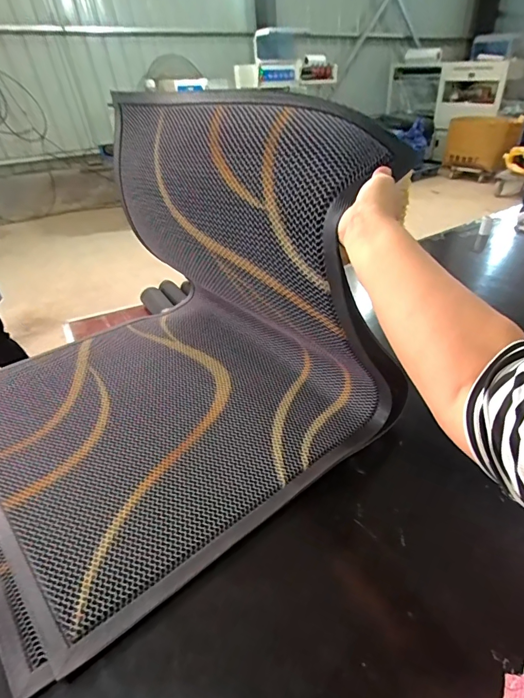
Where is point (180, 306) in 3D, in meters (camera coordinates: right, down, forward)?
(-0.221, -0.103, 1.182)

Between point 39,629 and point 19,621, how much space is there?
0.109ft

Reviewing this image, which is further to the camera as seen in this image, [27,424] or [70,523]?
[27,424]

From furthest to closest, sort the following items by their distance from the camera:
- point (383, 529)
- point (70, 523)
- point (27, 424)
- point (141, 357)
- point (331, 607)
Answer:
point (141, 357) → point (27, 424) → point (70, 523) → point (383, 529) → point (331, 607)

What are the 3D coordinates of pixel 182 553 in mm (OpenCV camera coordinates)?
(-112, 291, 523)

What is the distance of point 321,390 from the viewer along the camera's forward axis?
80.9 centimetres

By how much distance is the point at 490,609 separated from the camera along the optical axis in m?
0.41

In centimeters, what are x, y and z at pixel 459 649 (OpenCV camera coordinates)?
(23.7, 36.1, 38.5)

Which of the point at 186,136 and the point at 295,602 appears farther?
the point at 186,136

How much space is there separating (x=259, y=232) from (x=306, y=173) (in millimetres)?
119

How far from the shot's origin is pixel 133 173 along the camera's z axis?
3.312 feet

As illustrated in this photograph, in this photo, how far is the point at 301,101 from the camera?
65.2 centimetres

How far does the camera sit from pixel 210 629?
0.44 meters

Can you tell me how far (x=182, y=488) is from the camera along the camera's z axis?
62.5 cm

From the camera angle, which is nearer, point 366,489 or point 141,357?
point 366,489

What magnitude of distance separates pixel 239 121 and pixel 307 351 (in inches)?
16.54

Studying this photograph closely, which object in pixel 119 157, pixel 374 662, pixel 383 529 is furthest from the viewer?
pixel 119 157

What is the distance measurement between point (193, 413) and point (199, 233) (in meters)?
0.34

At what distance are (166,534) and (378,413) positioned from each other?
1.369 ft

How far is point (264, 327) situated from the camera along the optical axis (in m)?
1.00

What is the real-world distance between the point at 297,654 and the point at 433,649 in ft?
0.54

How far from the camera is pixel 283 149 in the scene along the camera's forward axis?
0.61 meters

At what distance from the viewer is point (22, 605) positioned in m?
0.49
